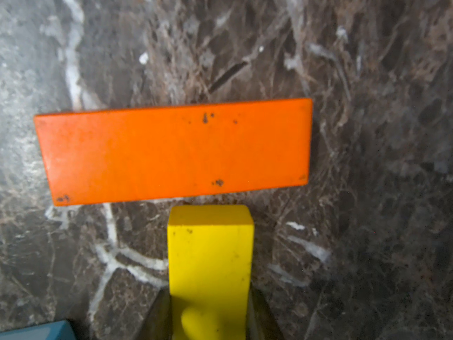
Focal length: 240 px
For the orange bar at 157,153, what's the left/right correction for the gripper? Just about 16 millimetres to the left.
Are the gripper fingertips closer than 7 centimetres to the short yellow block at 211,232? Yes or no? yes
